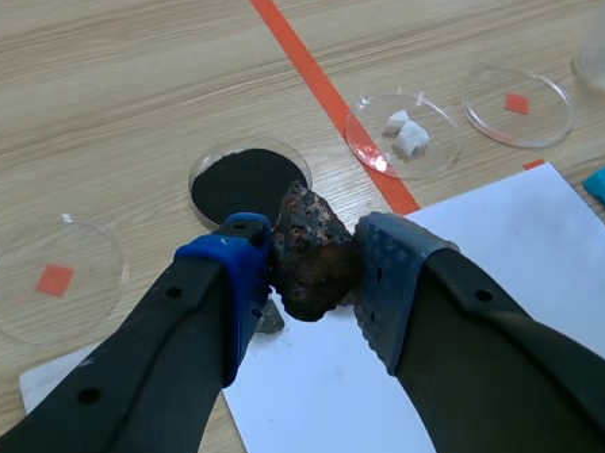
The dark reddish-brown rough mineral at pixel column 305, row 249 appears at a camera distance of 14.3 cm.
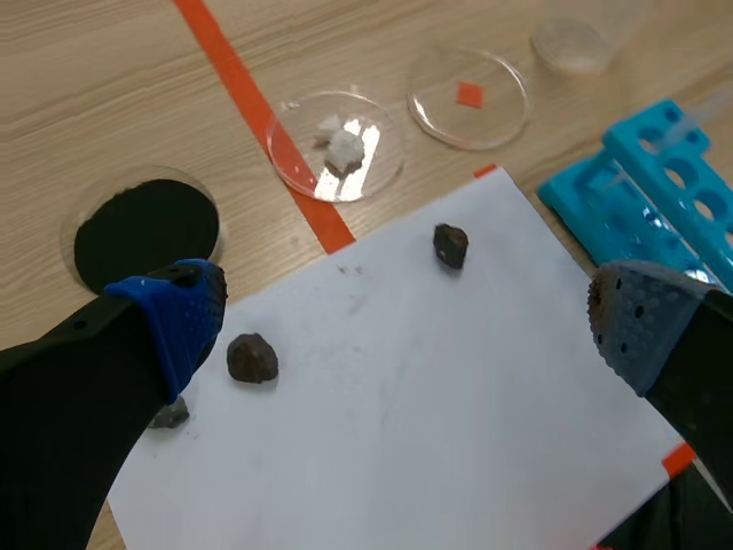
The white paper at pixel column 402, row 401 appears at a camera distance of 25.0 cm.
